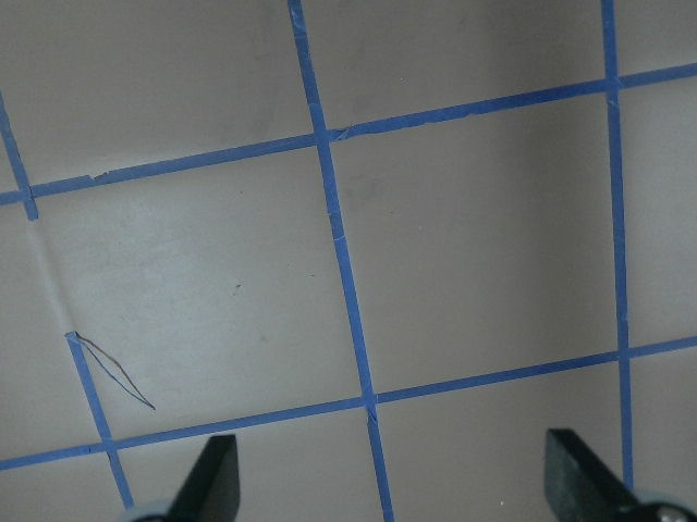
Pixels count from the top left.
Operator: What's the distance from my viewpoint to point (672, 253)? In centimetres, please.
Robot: Estimated at 44.6 centimetres.
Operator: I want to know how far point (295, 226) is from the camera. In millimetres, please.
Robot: 428 millimetres, roughly.
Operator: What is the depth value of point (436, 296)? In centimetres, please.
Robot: Around 44.9 centimetres.
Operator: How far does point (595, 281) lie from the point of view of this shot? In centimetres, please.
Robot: Maybe 45.0 centimetres.
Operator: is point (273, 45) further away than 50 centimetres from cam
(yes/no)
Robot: no
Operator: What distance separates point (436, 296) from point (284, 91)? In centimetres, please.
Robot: Looks like 21.4 centimetres.
